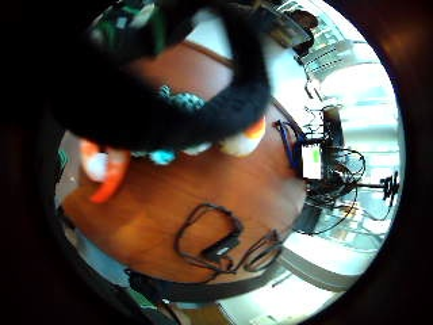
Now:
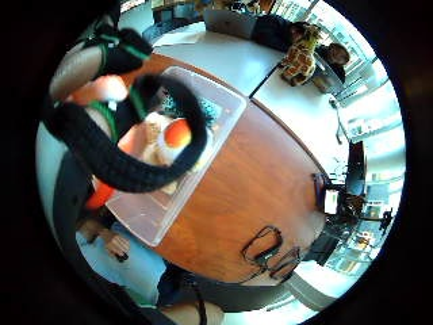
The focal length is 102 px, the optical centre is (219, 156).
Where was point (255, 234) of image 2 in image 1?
[184, 220]
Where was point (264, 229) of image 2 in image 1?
[197, 210]
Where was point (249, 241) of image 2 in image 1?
[179, 231]
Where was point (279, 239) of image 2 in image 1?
[233, 223]
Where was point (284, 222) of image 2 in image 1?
[238, 195]
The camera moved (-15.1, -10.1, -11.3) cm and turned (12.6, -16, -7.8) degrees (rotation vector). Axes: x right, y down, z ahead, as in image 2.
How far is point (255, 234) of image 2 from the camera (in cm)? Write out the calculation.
In image 1: (184, 220)
Lens distortion: too large to triangulate
Estimated depth ≈ 26.1 cm
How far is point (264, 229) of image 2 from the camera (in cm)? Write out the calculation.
In image 1: (197, 210)
Lens distortion: too large to triangulate
Estimated depth ≈ 26.7 cm
